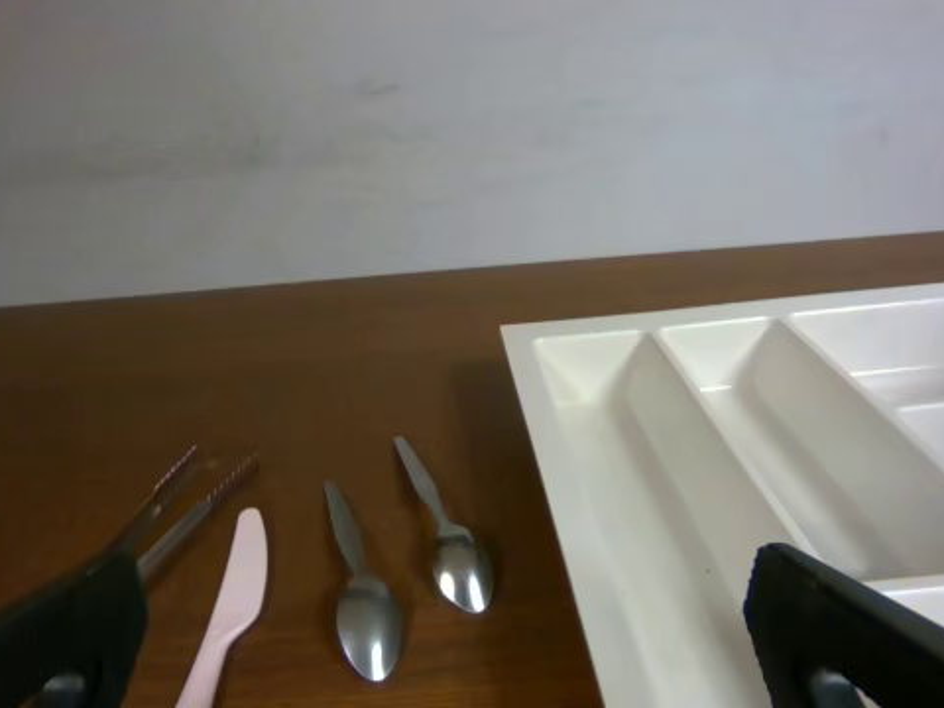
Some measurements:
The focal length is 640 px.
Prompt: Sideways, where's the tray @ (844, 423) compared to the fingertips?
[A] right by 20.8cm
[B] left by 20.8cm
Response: A

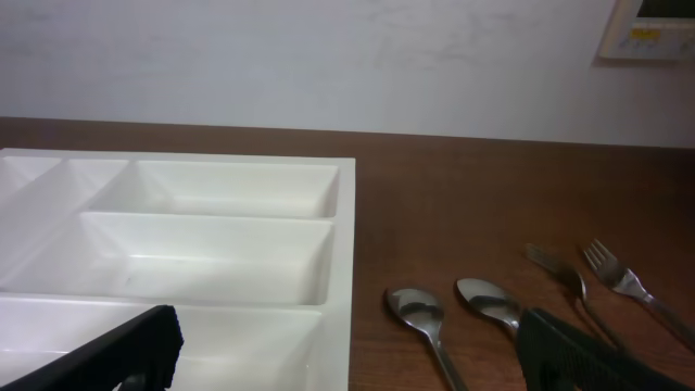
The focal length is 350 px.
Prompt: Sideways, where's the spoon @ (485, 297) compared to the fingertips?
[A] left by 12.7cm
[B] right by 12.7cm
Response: B

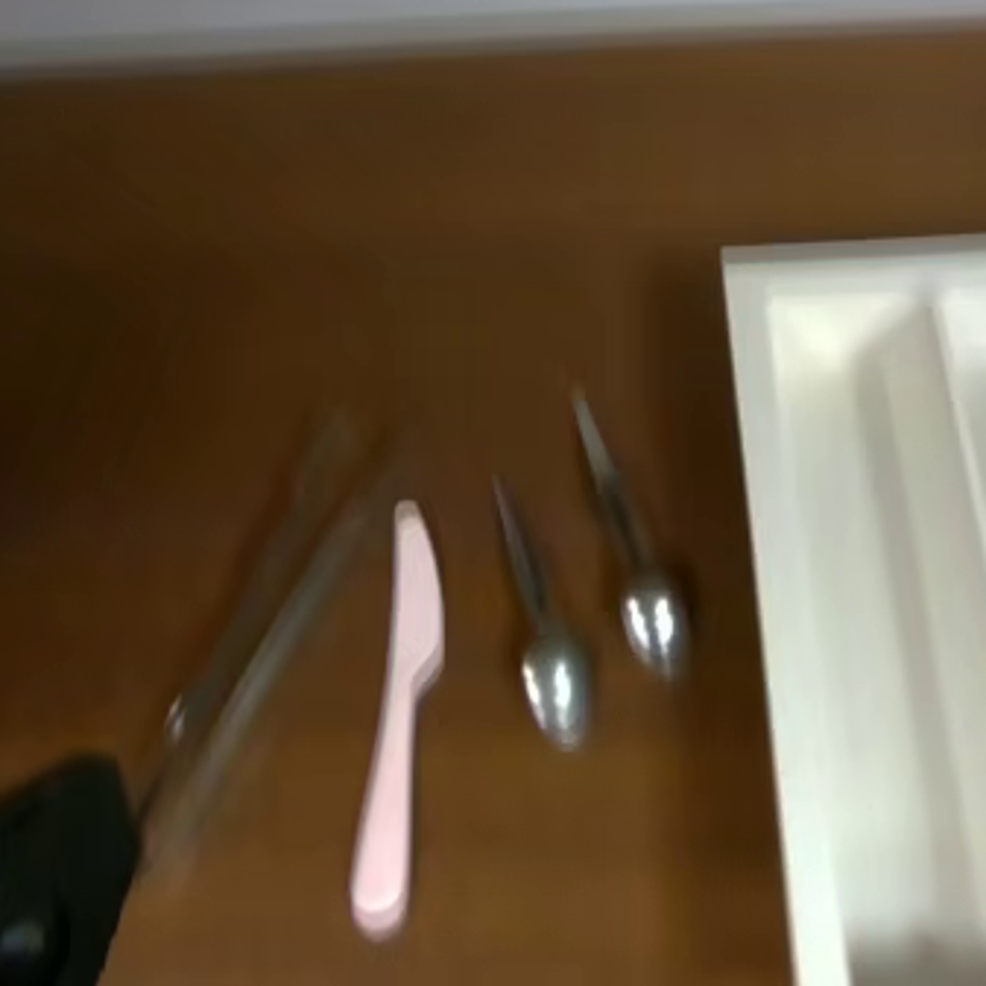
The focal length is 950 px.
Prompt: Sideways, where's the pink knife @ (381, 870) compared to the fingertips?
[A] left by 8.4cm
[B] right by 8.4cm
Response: A

